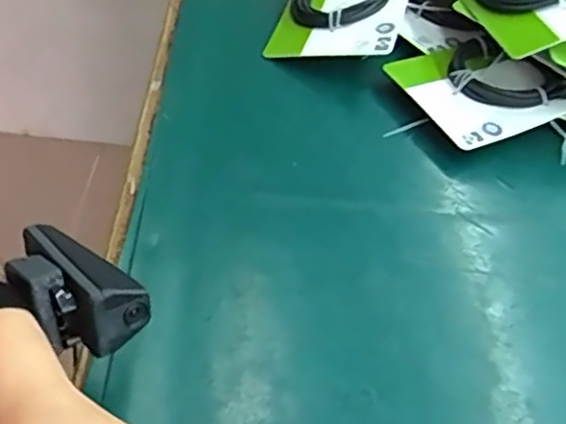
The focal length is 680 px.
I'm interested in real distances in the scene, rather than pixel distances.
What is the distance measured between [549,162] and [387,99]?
12.1 centimetres

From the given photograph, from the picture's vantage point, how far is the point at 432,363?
14.10 inches

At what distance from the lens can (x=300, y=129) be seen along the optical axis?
1.572ft

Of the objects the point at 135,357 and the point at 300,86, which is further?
the point at 300,86

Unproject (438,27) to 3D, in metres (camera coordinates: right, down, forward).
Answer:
(0.125, -0.149, 0.555)

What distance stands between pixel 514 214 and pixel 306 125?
151 millimetres

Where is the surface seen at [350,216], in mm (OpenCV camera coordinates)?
(41, 3, 422)

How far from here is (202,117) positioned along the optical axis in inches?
18.52

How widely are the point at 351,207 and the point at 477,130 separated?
0.114 metres

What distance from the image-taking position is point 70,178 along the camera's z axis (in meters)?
1.436

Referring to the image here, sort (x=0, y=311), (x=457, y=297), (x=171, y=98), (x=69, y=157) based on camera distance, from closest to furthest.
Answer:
1. (x=0, y=311)
2. (x=457, y=297)
3. (x=171, y=98)
4. (x=69, y=157)

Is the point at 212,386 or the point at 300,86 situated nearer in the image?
the point at 212,386

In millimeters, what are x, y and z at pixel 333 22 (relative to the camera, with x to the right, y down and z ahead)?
(39, -146, 525)

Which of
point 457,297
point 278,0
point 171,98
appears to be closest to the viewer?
point 457,297

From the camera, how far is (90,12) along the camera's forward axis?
121.9cm

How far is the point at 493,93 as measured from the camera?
0.489 m

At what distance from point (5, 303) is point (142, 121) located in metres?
0.223

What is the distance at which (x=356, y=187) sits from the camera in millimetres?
444

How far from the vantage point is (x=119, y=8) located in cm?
120.6

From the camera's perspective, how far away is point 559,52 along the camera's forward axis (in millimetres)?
469

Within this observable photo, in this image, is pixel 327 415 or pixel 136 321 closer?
pixel 136 321

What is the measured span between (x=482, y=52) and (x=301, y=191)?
201mm

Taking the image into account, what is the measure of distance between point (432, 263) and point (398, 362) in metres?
0.070
